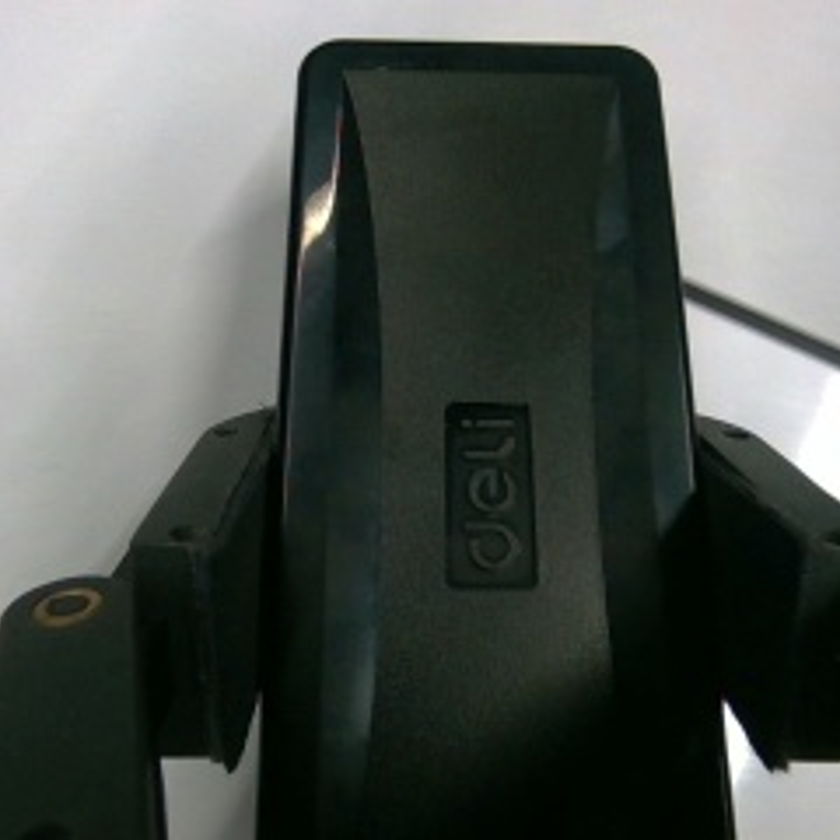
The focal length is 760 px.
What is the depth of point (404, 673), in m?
0.073
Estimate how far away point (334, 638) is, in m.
0.074
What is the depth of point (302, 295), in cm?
8.3
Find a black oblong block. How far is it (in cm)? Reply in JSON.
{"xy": [491, 698], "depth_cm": 7.2}
